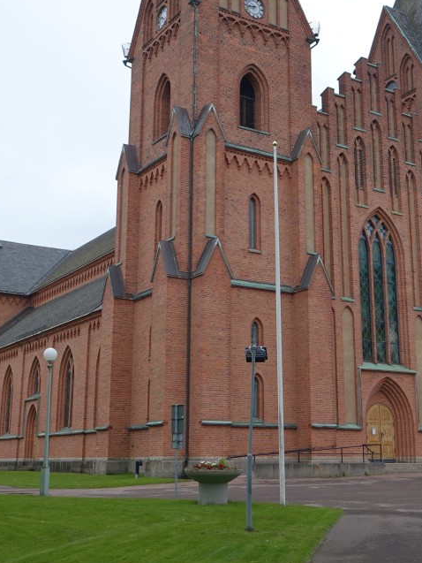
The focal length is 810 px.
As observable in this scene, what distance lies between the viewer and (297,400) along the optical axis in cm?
3513

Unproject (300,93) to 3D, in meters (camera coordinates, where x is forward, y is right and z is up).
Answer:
(38.96, 4.38, 9.20)

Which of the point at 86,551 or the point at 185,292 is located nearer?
the point at 86,551

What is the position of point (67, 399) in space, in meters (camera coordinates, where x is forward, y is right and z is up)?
(43.39, -7.57, -6.23)

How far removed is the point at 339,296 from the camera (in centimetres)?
3776

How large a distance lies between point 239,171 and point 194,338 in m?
8.22

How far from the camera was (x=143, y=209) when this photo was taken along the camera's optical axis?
38.9m

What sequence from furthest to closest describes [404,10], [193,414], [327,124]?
[404,10], [327,124], [193,414]

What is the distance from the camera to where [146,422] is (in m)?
34.6

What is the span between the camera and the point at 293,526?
49.2 feet

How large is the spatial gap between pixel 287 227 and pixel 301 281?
112 inches

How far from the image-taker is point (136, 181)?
39685 millimetres

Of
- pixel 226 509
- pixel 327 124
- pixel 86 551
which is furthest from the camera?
pixel 327 124

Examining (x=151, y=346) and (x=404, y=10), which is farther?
(x=404, y=10)

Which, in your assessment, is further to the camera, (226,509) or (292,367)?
(292,367)

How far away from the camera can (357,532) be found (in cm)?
1422

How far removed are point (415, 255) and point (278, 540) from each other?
98.4 ft

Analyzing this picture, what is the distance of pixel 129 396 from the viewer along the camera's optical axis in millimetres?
36151

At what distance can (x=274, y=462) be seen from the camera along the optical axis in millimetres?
31230

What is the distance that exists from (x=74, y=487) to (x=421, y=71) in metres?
30.4

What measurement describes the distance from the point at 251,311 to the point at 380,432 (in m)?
9.45

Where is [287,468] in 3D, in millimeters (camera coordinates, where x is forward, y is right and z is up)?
(32324, 3041, -7417)

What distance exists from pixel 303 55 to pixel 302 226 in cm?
943
